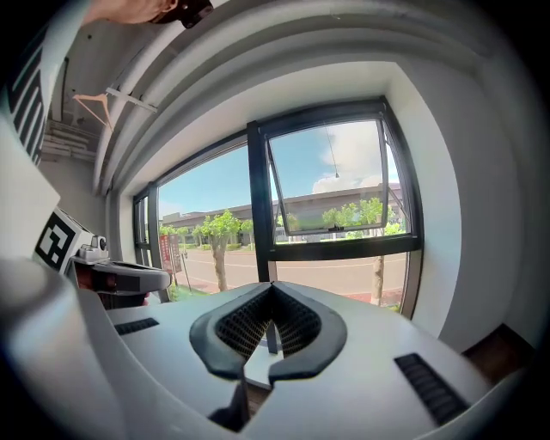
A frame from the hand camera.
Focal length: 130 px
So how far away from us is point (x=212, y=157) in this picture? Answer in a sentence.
The range from the camera to point (x=212, y=157) is 1.052 meters.
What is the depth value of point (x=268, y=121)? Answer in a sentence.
The estimated depth of point (x=268, y=121) from the camera is 0.771 meters.
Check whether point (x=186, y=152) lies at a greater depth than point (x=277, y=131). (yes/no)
yes
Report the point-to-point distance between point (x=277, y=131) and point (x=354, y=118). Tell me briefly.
Straight-line distance, point (x=277, y=131) to point (x=354, y=118): 0.497 meters.
